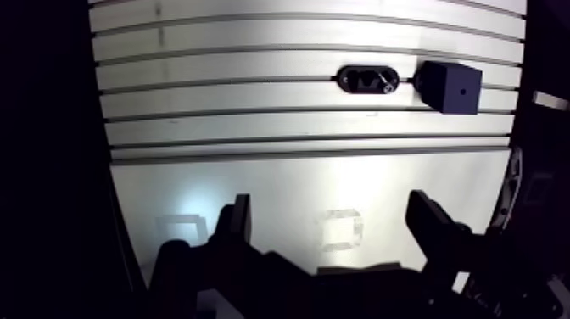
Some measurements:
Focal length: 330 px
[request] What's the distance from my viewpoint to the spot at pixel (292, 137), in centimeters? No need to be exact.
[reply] around 54 centimeters
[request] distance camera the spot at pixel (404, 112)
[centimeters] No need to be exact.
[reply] around 53 centimeters
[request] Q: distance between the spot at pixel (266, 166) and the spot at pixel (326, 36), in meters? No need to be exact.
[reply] around 0.23 meters
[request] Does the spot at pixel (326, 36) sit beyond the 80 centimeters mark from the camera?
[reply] no
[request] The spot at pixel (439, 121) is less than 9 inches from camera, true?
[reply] no
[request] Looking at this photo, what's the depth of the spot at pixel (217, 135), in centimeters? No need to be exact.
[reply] around 53 centimeters
